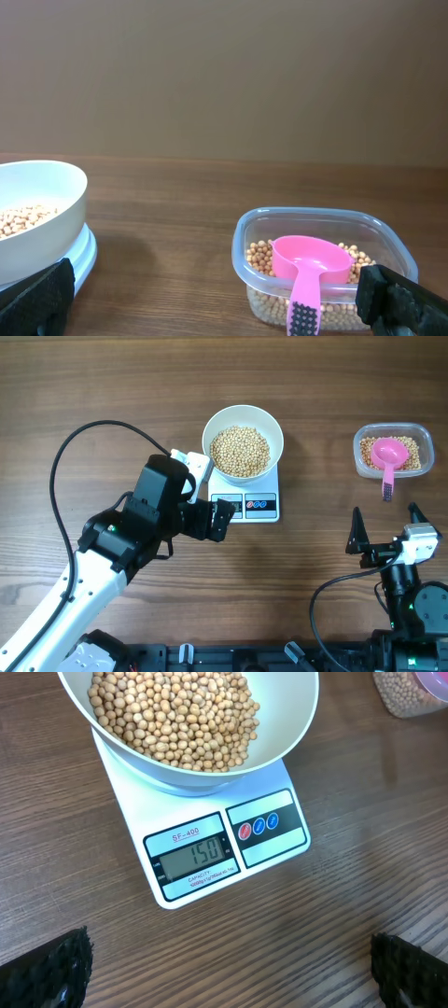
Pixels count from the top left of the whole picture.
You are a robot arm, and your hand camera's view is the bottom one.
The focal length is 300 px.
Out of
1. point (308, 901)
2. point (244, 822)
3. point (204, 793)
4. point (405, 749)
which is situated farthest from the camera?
point (405, 749)

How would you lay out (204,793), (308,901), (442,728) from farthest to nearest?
(442,728)
(308,901)
(204,793)

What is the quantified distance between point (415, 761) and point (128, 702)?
33.6 centimetres

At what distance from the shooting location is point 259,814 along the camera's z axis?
0.271 meters

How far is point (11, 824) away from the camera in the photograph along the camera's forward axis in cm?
23.7

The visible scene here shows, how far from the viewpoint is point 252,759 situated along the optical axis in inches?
9.48

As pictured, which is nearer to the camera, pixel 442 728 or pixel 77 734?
pixel 77 734

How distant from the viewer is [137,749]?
0.217m

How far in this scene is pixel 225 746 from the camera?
0.244 m

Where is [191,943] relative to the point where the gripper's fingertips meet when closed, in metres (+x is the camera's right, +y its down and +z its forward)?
(-0.031, 0.053, 0.160)

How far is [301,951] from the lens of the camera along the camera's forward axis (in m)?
0.279

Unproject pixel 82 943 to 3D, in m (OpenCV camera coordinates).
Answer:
(-0.043, 0.031, 0.093)

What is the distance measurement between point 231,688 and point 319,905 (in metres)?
0.213

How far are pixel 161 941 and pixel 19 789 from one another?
164 millimetres

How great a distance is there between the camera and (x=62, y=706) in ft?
0.861

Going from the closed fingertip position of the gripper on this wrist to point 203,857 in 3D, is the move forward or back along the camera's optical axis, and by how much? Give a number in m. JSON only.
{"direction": "forward", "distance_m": 0.159}

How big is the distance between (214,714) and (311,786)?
13.3cm

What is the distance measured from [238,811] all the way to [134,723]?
0.106 meters

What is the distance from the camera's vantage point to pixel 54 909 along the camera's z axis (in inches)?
9.21

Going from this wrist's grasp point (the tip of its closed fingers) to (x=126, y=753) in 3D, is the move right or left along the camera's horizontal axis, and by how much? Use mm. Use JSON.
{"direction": "left", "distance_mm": 59}

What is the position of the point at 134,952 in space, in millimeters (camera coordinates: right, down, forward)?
(-71, 89, 243)

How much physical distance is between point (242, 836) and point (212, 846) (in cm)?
2.8

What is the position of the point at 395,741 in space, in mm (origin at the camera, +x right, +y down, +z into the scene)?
(210, -120, 358)

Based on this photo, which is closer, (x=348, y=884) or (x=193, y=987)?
(x=193, y=987)

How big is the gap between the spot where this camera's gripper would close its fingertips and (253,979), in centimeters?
19.1

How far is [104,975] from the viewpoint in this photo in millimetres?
235

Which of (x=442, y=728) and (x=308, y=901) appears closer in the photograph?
(x=308, y=901)
